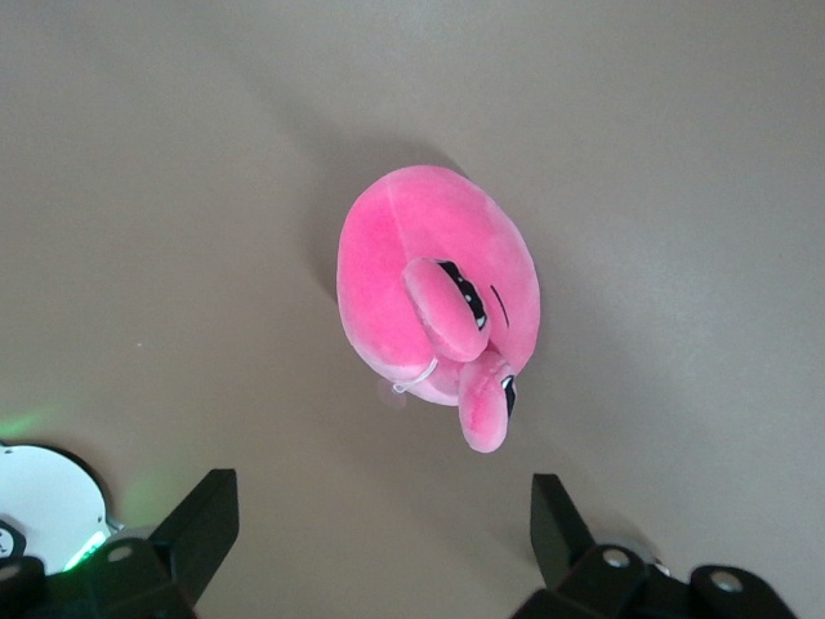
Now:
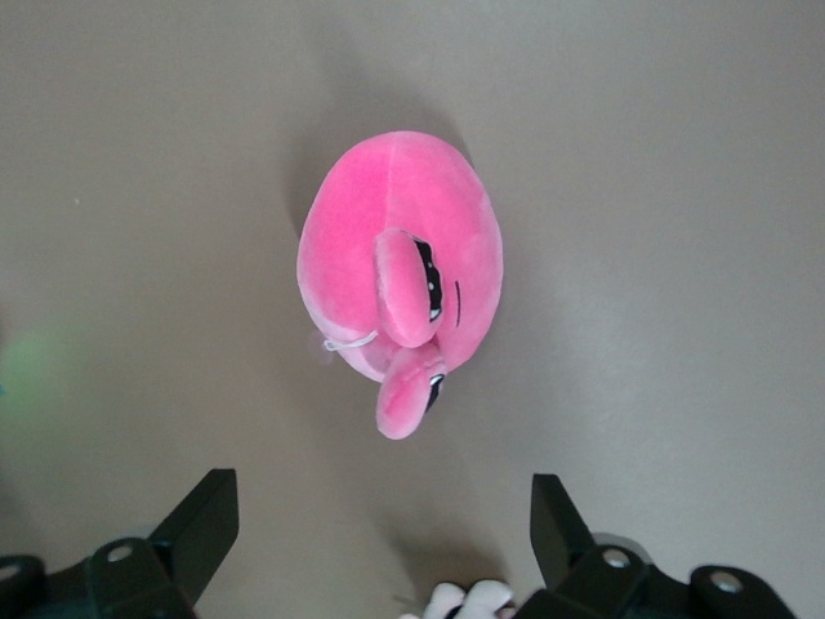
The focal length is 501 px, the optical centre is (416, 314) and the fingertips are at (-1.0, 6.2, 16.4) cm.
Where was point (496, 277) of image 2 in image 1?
[528, 268]
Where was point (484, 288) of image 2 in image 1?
[519, 282]
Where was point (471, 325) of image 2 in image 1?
[521, 320]
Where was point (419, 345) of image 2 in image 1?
[478, 356]
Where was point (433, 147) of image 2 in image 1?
[424, 175]
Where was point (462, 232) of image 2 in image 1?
[479, 239]
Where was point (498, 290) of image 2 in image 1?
[534, 279]
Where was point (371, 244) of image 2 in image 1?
[401, 281]
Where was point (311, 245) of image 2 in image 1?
[349, 304]
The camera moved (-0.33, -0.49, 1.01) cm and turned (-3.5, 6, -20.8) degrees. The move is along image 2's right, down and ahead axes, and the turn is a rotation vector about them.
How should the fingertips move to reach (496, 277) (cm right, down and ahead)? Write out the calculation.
Same point in image 1: (528, 268)
Lens distortion: small
With the camera's turn undone = (528, 268) rotated by (3.5, -6, 20.8) degrees = (490, 272)
Disparity in x = 490 - 496 = -6 px, too small to triangulate
Estimated depth ≈ 35.3 cm
Right of the camera = (x - centre x) · depth / focal length = (496 - 416) · 35.3 / 501 = 5.6 cm
Down from the camera = (y - centre y) · depth / focal length = (277 - 314) · 35.3 / 501 = -2.6 cm
Offset = (right, down, depth) - fingertips = (5.6, -2.6, 35.3) - (-1.0, 6.2, 16.4) = (6.6, -8.8, 18.9) cm
Between the fingers? no
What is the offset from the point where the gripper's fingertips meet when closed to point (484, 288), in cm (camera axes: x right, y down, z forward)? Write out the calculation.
Same point in image 1: (519, 282)
Lens distortion: small
With the camera's turn undone = (519, 282) rotated by (3.5, -6, 20.8) degrees = (477, 281)
Disparity in x = 477 - 484 = -7 px, too small to triangulate
Estimated depth ≈ 33.6 cm
Right of the camera = (x - centre x) · depth / focal length = (484 - 416) · 33.6 / 501 = 4.6 cm
Down from the camera = (y - centre y) · depth / focal length = (288 - 314) · 33.6 / 501 = -1.7 cm
Offset = (right, down, depth) - fingertips = (4.6, -1.7, 33.6) - (-1.0, 6.2, 16.4) = (5.6, -7.9, 17.2) cm
Between the fingers? no
